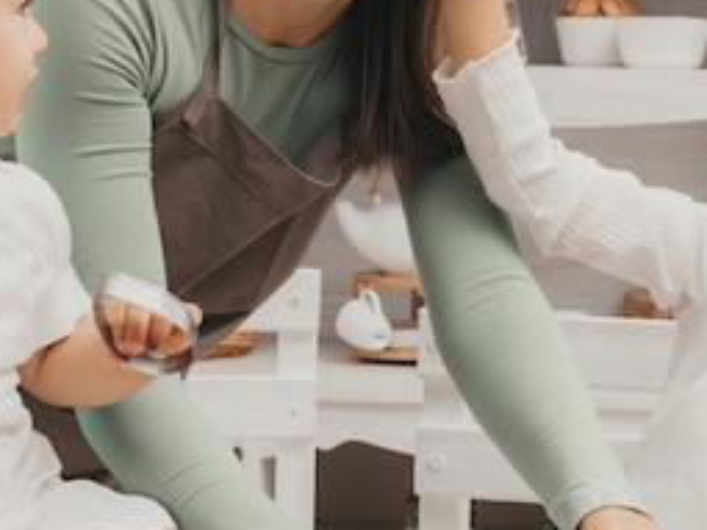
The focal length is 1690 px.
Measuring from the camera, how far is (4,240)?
929 mm

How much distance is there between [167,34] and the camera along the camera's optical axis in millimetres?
1192

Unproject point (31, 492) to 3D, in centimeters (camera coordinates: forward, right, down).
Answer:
(97, -18, 13)

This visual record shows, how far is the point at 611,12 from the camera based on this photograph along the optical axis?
9.24ft

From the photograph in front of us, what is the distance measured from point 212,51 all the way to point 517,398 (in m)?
0.34

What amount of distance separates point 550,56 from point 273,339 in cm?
69

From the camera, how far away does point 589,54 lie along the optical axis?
9.28ft

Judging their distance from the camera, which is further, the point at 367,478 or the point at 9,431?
the point at 367,478

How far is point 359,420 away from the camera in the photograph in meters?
2.83

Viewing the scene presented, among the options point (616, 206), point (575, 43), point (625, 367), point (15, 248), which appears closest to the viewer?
point (15, 248)

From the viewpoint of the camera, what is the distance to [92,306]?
94cm

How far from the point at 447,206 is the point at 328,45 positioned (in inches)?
6.1

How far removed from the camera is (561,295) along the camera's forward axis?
3.24 m

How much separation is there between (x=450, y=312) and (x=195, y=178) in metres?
0.23

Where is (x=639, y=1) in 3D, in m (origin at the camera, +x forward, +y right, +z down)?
(2.88, 0.49, -0.45)

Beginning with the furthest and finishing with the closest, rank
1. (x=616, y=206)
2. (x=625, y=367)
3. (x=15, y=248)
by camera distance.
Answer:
(x=625, y=367) → (x=616, y=206) → (x=15, y=248)

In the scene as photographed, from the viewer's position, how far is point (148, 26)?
1180mm

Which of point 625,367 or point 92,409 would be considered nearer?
point 92,409

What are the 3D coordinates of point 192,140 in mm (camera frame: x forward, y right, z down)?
(1263, -119, -93)

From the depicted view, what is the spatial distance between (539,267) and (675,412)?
72.3 inches

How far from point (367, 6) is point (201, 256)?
24cm

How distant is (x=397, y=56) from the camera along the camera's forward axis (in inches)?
51.5
